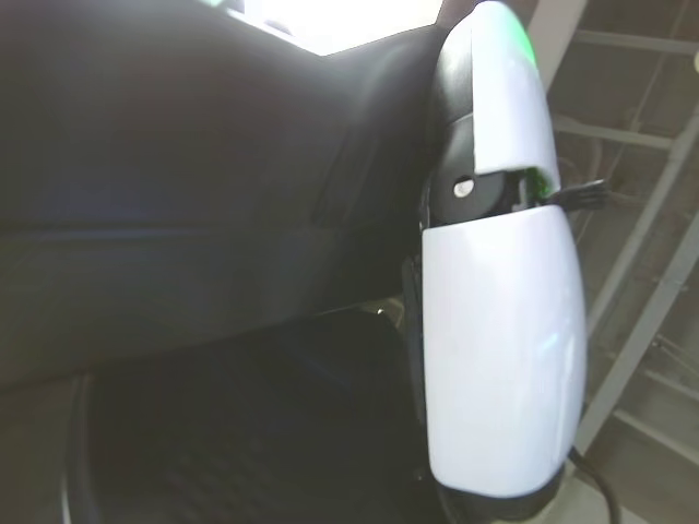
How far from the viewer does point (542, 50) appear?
5.553 feet
